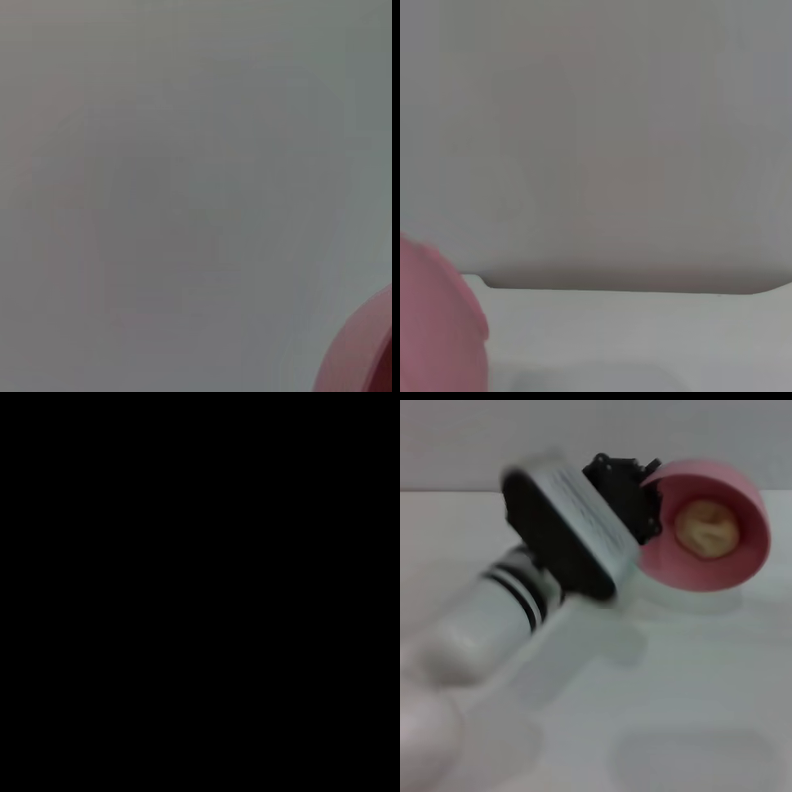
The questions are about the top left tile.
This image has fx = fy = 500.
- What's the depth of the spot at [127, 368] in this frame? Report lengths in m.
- 0.370m
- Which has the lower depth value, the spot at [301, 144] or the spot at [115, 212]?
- the spot at [115, 212]
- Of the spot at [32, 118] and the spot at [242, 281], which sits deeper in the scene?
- the spot at [242, 281]
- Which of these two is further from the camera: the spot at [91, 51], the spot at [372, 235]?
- the spot at [372, 235]
